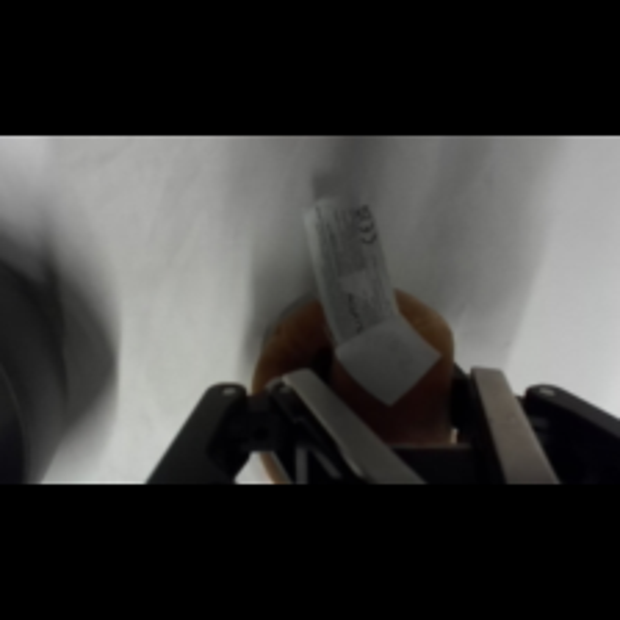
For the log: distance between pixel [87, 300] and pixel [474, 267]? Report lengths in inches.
7.5 in.
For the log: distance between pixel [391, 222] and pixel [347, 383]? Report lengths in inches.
3.2 in.
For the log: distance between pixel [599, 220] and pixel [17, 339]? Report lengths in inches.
10.1 in.
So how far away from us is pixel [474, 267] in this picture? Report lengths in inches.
6.5 in.
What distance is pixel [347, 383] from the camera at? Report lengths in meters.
0.122 m.
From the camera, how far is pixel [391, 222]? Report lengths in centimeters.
15.8 cm.
